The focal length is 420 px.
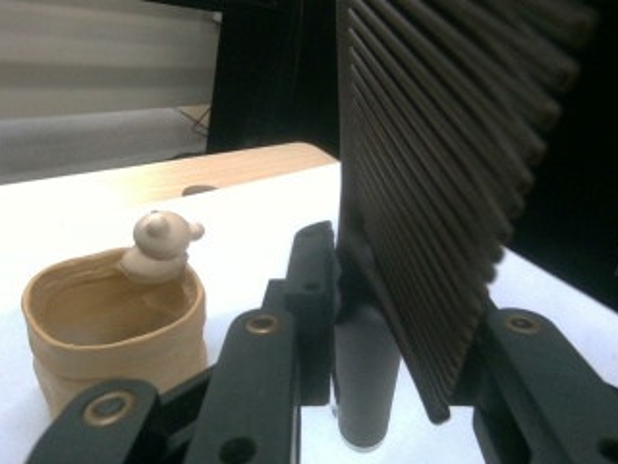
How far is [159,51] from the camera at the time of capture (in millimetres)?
1486

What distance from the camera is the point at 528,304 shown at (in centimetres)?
41.8

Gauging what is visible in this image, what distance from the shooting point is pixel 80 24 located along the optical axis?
126.7cm

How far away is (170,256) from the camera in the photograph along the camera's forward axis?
8.55 inches

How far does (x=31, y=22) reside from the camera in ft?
3.875

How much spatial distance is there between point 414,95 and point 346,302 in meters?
0.049

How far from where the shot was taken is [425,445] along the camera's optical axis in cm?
26.0

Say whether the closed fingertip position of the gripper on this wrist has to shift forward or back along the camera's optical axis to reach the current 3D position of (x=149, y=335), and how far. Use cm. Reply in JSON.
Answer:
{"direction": "forward", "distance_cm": 7.0}

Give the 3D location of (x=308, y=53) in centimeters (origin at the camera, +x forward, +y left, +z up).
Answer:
(138.8, 0.2, 59.1)

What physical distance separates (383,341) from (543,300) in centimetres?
41.0

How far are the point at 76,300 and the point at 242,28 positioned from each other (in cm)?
119.0

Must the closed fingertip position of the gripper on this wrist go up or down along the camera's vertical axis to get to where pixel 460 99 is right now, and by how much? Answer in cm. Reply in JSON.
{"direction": "up", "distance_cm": 2.4}

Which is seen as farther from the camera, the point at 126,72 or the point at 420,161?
the point at 126,72

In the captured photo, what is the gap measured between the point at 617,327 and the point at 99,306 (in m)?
0.483

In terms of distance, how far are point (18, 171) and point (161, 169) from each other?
122.9 centimetres

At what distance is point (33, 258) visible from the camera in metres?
0.306

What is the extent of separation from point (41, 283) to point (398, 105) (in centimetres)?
19.5

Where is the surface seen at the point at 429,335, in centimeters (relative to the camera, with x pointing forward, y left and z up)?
(7.0, -2.0, -1.8)

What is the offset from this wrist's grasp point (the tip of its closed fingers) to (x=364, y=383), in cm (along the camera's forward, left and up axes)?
(0.1, 0.0, -3.4)

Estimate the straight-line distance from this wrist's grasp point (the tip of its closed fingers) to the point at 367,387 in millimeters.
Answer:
36

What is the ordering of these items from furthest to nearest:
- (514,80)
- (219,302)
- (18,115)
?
(18,115), (219,302), (514,80)

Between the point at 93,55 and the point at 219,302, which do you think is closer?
the point at 219,302

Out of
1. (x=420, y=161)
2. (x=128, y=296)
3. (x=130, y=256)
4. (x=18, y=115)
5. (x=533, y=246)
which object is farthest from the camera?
(x=18, y=115)

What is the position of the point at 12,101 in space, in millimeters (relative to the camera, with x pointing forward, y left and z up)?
(1257, 863, 380)

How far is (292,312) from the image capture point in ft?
0.259

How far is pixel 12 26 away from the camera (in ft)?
3.799
